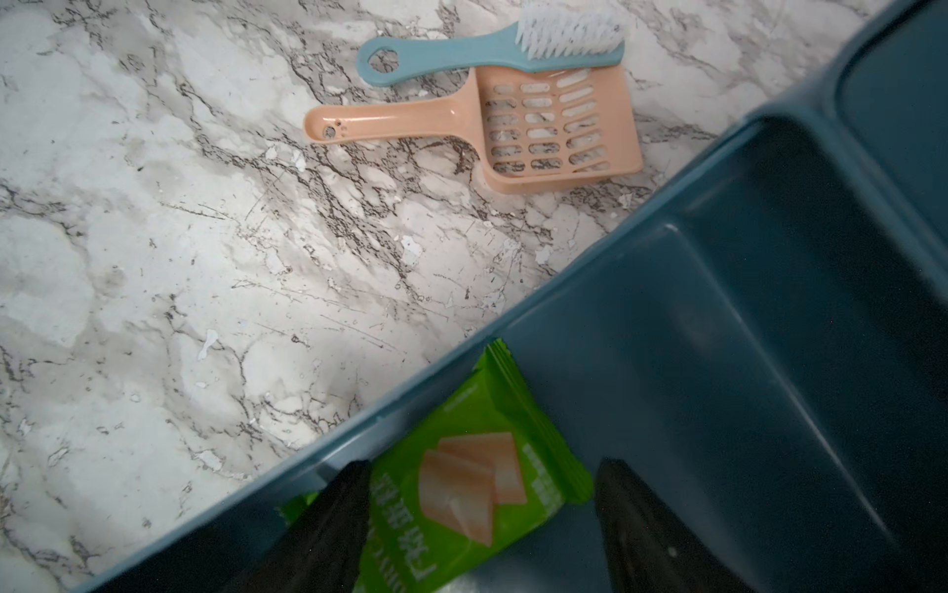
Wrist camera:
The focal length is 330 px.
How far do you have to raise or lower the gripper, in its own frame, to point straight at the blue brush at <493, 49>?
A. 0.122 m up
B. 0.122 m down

A.

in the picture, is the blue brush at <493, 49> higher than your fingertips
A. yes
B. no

A.

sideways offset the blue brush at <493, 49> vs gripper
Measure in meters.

0.008 m right

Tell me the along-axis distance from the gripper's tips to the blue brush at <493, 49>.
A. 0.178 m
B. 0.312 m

A.

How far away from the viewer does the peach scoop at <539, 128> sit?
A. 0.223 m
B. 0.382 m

A.

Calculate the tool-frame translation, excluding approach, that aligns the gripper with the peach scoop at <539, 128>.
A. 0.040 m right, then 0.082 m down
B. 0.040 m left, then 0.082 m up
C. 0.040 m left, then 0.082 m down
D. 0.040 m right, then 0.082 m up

D.

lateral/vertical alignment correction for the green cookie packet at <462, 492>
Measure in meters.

0.005 m left, then 0.004 m down

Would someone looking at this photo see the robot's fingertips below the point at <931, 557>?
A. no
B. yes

A.

